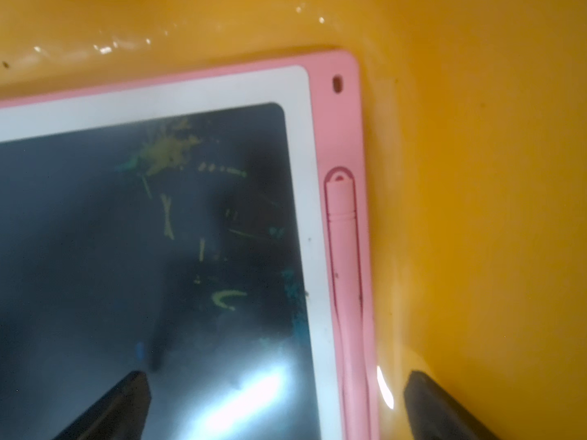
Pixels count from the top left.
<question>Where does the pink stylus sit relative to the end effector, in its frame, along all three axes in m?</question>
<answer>right 0.017 m, up 0.062 m, forward 0.021 m</answer>
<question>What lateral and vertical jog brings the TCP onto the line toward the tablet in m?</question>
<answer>left 0.054 m, up 0.048 m</answer>
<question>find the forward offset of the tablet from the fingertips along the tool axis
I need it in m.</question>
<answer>0.017 m</answer>
